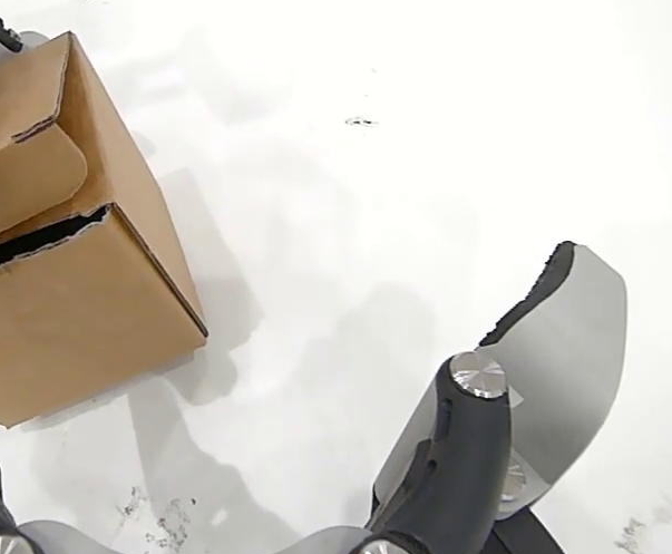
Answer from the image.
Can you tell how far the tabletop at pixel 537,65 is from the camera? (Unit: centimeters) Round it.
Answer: 22 cm, roughly.
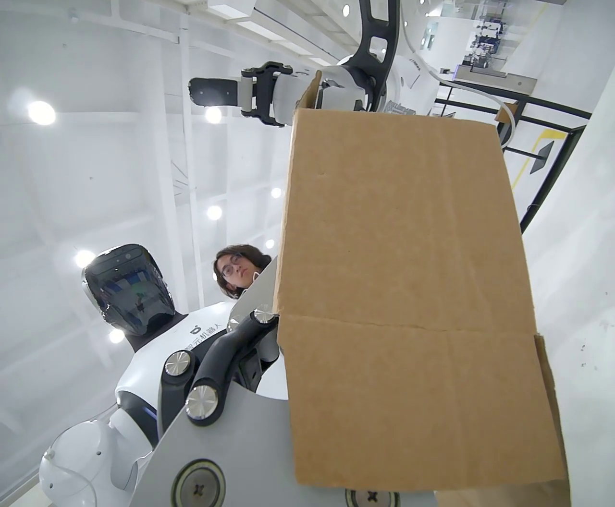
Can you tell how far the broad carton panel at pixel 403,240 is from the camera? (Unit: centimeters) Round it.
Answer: 6 cm, roughly.
